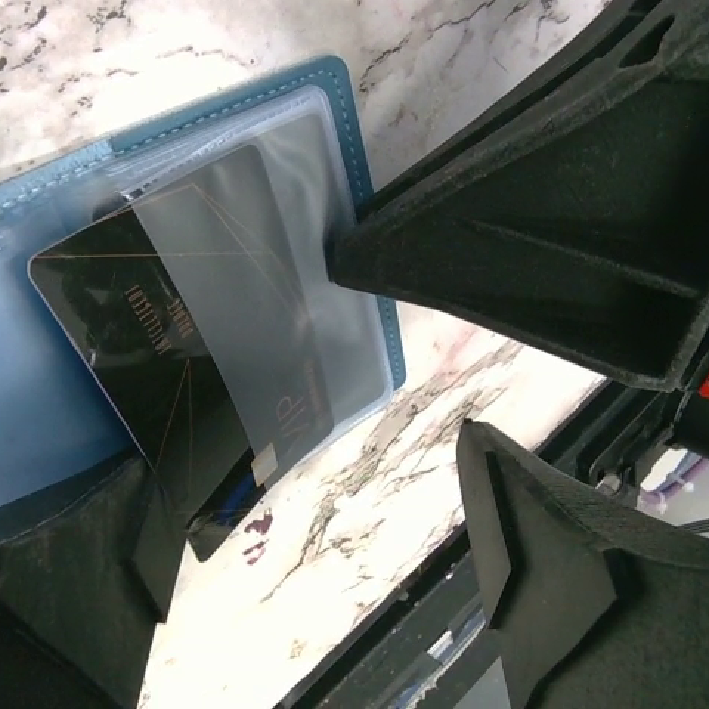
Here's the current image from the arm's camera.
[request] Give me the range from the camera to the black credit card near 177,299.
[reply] 0.121 metres.
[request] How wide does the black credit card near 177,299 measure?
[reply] 0.051 metres, roughly.
